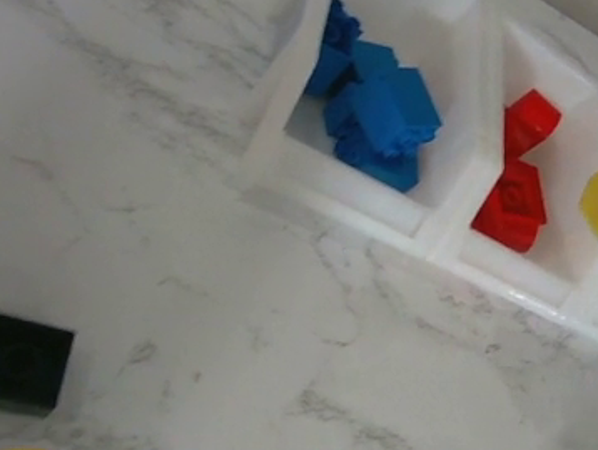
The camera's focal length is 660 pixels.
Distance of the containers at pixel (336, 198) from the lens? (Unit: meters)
That's 0.352 m.
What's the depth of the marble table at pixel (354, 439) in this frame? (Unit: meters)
0.333 m from the camera.
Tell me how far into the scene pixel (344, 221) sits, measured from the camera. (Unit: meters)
Roughly 0.359 m.
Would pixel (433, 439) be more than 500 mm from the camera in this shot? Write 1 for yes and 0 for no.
0
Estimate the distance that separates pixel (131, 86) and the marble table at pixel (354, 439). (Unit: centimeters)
About 21.8 cm apart.
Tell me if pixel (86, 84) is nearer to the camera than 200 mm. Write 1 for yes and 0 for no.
0
